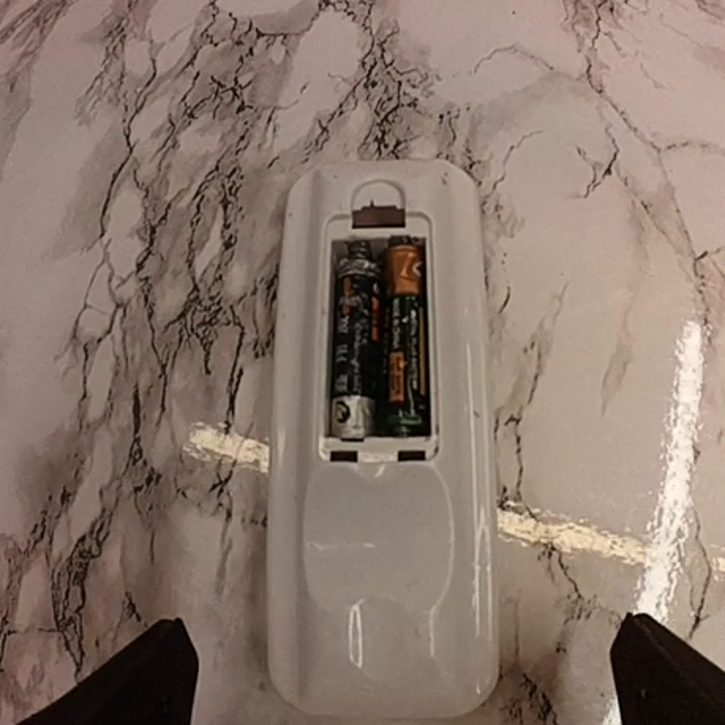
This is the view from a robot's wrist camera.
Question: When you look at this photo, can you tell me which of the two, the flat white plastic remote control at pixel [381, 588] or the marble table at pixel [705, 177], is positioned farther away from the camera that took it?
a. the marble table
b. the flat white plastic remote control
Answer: a

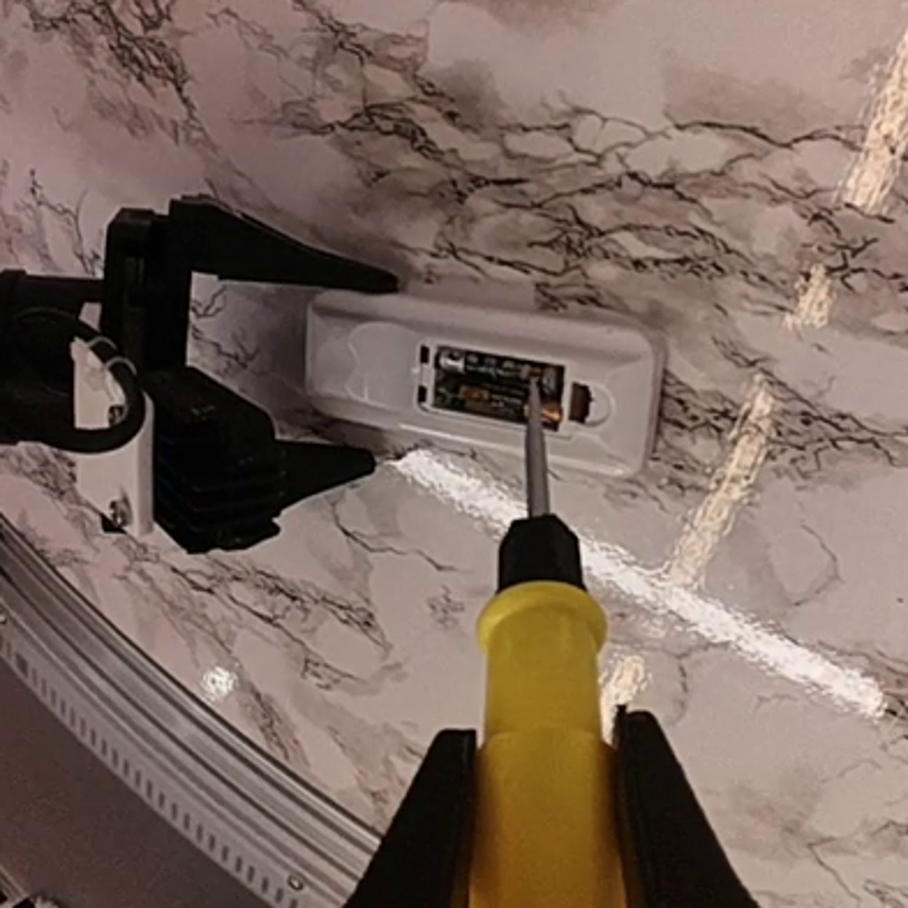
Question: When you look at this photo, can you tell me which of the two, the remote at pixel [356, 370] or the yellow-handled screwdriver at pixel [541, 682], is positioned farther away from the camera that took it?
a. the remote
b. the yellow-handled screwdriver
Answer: a

